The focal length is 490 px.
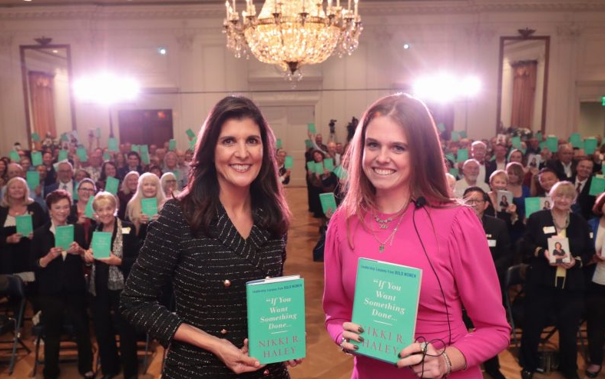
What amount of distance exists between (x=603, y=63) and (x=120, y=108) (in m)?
13.6

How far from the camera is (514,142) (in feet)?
30.7

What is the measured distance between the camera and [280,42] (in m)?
6.46

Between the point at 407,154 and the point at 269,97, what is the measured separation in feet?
42.4

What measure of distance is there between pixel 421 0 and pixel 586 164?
8811mm

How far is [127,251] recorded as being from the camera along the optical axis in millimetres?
4054

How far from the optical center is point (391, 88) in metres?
14.1

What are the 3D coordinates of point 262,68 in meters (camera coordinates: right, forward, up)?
(-1.15, 13.88, 3.42)

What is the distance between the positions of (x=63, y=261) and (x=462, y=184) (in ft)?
14.3

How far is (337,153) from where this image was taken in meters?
11.2

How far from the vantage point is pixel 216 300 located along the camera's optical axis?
4.94ft

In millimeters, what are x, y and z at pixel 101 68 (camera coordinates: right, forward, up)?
(-5544, 13349, 3349)

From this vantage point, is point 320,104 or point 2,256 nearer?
point 2,256

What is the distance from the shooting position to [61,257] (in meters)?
3.96

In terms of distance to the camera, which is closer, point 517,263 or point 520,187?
point 517,263

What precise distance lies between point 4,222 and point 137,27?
10100 mm

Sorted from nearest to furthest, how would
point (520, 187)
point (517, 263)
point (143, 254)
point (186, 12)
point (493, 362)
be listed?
point (143, 254) < point (493, 362) < point (517, 263) < point (520, 187) < point (186, 12)

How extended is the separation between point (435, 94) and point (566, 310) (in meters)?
10.8

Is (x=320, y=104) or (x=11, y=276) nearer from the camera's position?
(x=11, y=276)

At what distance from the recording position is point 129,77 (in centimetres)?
1353

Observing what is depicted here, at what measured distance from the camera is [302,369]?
4261mm

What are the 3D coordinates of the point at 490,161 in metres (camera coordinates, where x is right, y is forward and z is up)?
(3.19, 8.62, 0.47)

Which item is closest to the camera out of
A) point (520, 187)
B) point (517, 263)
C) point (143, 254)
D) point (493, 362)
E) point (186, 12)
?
point (143, 254)
